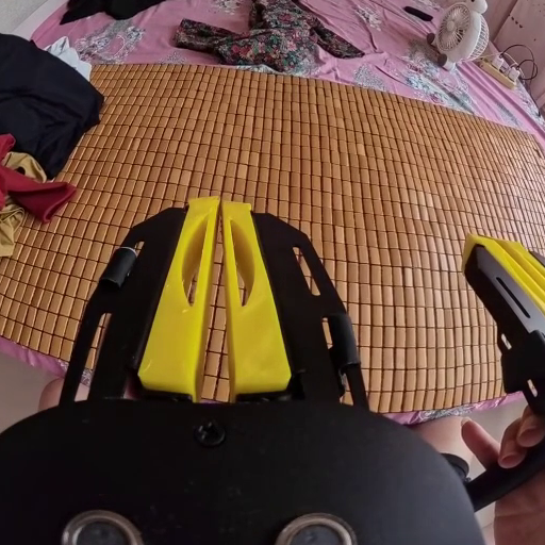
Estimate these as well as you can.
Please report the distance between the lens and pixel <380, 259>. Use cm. 66.4 cm
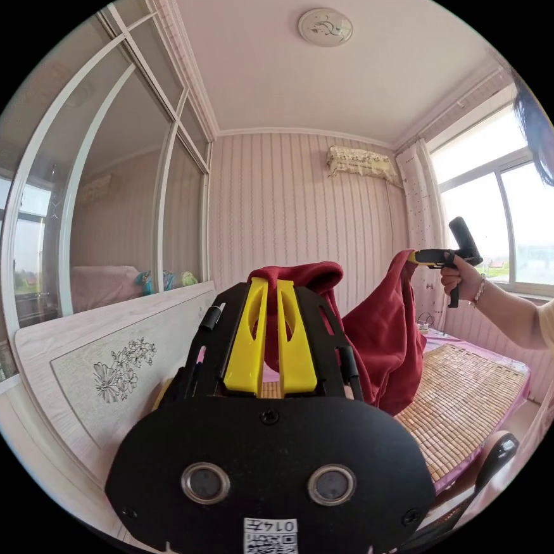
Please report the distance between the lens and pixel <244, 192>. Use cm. 217.3 cm
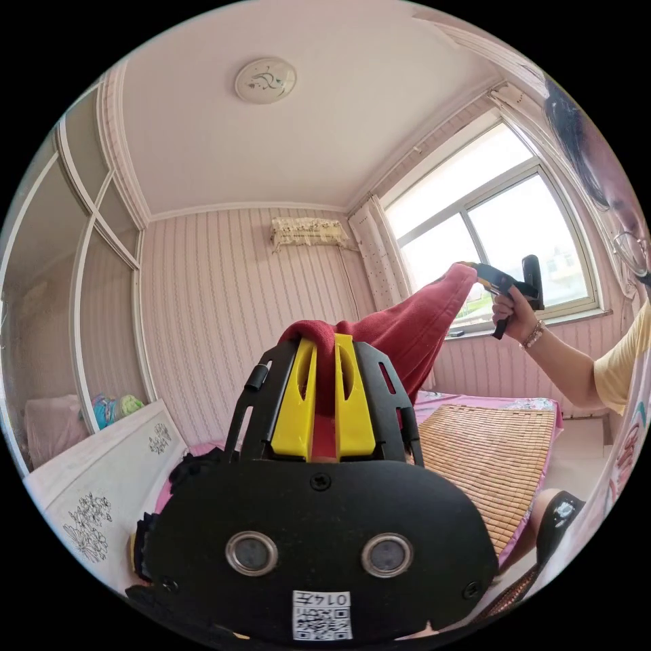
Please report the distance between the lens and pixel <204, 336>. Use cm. 178.0 cm
